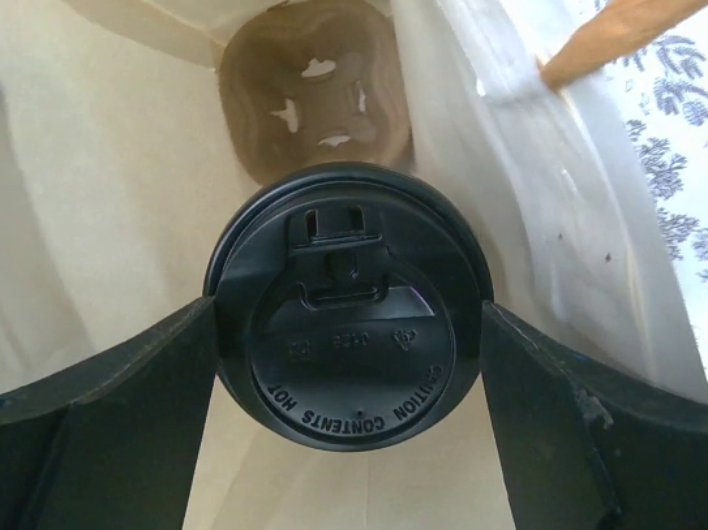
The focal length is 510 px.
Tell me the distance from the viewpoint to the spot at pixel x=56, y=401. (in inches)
3.0 inches
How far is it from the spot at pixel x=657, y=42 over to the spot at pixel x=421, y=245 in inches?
7.8 inches
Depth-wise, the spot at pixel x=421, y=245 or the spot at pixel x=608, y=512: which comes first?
The spot at pixel x=608, y=512
